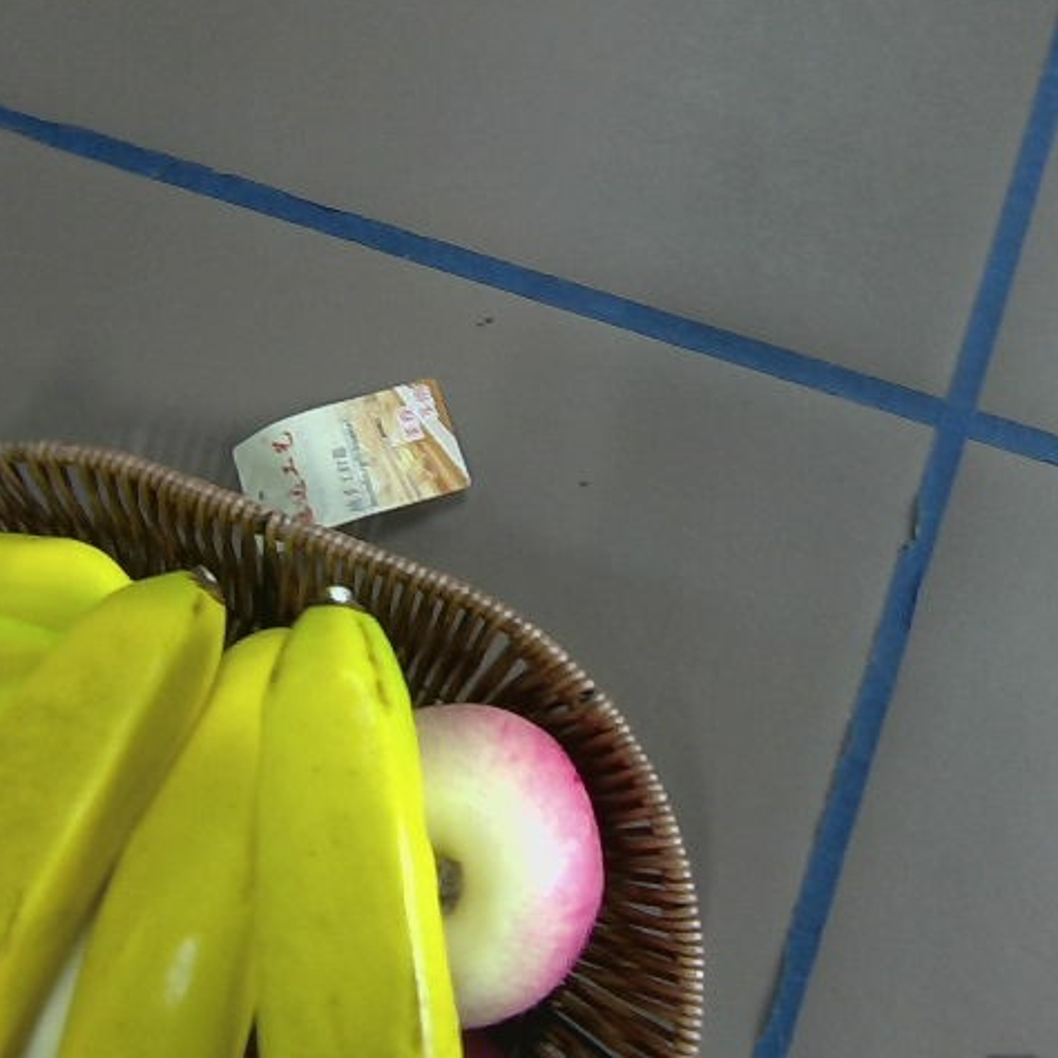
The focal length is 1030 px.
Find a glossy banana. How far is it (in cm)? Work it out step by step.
Pixel: (351, 963)
Edges: (257, 831), (425, 831)
Span in the image = 425 − 257 = 168 px
Real span ≈ 3.6 cm
Depth = focal length × real span ÷ span in the image = 1030 × 3.6 ÷ 168 = 22.1 cm
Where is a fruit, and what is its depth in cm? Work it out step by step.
Pixel: (505, 800)
Edges: (494, 707), (540, 998)
Span in the image = √((540 − 494)² + (998 − 707)²) = 295 px
Real span ≈ 7.3 cm
Depth = focal length × real span ÷ span in the image = 1030 × 7.3 ÷ 295 = 25.5 cm
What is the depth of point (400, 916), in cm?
21.4
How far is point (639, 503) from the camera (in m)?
0.341
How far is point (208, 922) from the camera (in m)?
0.236
